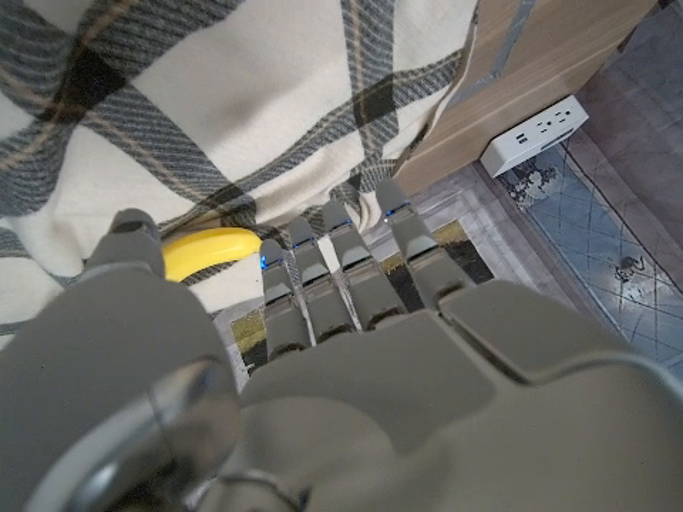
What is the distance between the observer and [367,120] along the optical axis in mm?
317

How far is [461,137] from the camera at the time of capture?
50.7 centimetres

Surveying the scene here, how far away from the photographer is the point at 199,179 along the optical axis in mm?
260

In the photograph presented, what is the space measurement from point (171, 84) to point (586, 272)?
665 mm

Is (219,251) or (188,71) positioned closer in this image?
(188,71)

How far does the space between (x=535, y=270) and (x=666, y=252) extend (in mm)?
185

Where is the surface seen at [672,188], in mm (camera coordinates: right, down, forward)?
(525, -99, 586)

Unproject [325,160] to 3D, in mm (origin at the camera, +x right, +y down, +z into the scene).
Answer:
(-19, -91, 329)

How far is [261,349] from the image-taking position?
2.133 ft

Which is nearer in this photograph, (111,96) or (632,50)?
(111,96)

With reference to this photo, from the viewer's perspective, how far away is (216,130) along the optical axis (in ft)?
0.747

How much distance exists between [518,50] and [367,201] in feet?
0.706

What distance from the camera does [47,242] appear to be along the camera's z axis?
0.201m

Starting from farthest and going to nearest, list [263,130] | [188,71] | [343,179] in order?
[343,179]
[263,130]
[188,71]

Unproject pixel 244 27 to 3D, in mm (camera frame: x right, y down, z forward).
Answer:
(-55, -117, 174)

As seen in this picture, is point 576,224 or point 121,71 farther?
point 576,224

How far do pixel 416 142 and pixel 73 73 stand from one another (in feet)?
1.158

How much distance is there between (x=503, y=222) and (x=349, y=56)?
0.494 metres

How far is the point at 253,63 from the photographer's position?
0.653 feet

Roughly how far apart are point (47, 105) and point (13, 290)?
0.239 meters

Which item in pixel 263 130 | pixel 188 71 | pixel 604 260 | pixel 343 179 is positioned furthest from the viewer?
pixel 604 260

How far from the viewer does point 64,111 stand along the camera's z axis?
0.471ft

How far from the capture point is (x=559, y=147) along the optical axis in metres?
0.640
